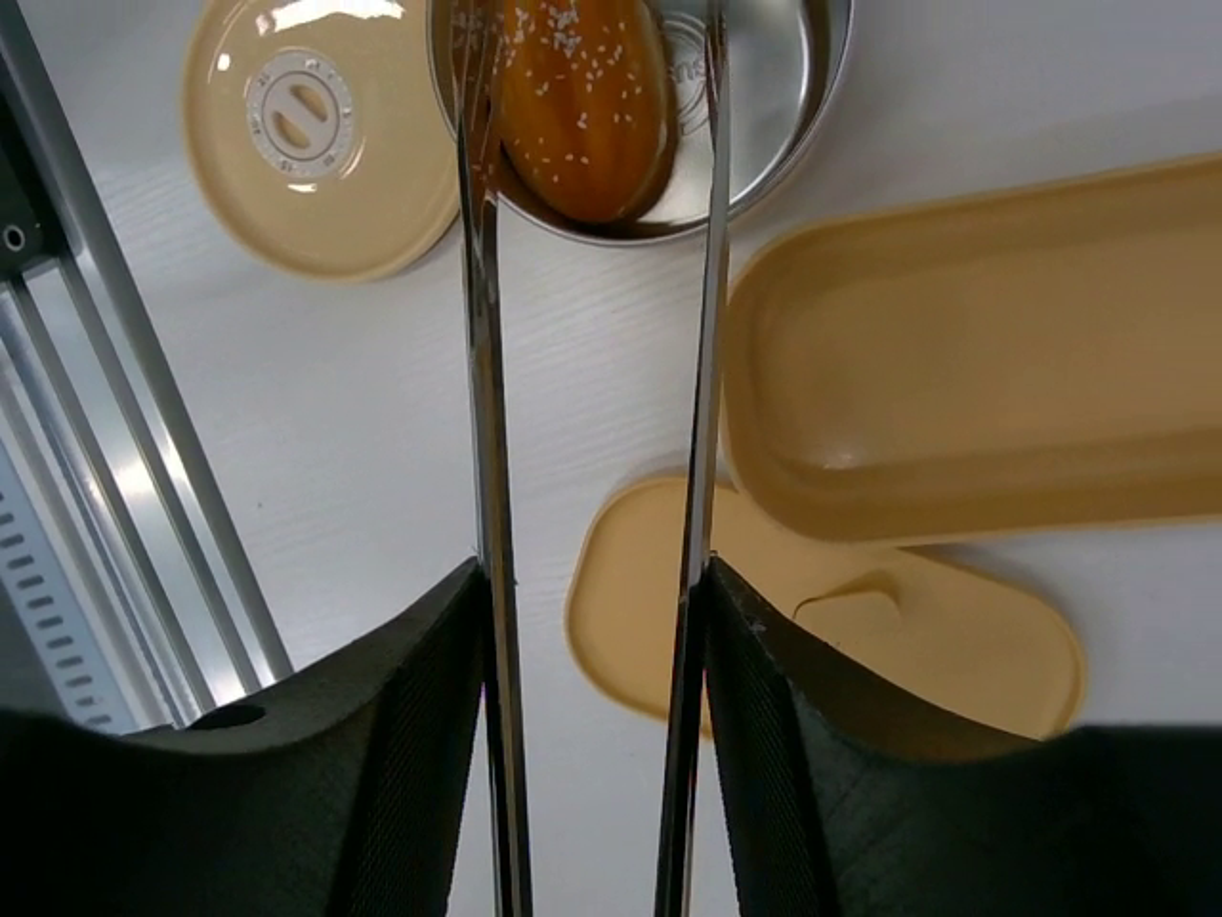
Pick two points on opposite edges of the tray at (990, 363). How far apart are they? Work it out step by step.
Real size ≈ 10.3 cm
Edge pixels: (963, 199), (993, 532)
Size in pixels = √((993 - 963)² + (532 - 199)²) = 334 px
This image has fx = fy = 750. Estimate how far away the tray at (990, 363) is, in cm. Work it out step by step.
Depth = focal length · real size / size in pixels = 750 · 10.3 / 334 = 23.1 cm
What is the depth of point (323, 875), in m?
0.062
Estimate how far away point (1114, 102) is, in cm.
22.6
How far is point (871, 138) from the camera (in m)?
0.243
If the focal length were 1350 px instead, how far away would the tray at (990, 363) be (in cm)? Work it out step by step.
Depth = focal length · real size / size in pixels = 1350 · 10.3 / 334 = 41.6 cm
